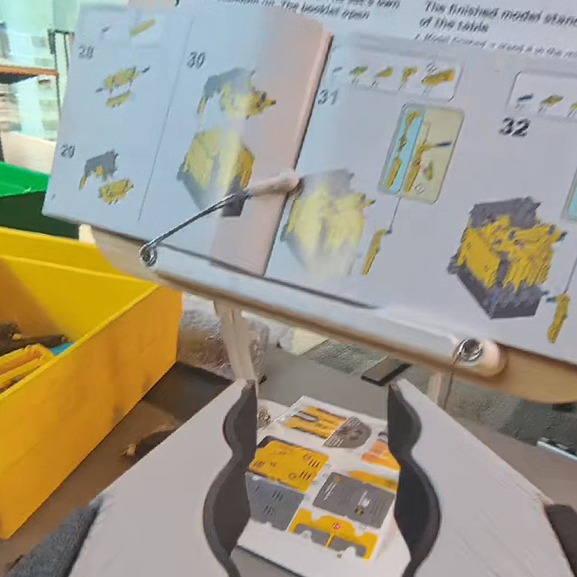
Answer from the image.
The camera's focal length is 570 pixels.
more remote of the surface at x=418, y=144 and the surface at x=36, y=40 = the surface at x=36, y=40
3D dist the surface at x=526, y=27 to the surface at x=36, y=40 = 622.0 cm
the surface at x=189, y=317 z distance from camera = 58.3 cm
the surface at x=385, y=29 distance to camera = 33.1 cm
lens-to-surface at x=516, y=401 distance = 202.6 cm
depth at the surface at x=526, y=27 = 30.0 cm
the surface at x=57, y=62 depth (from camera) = 566.8 cm
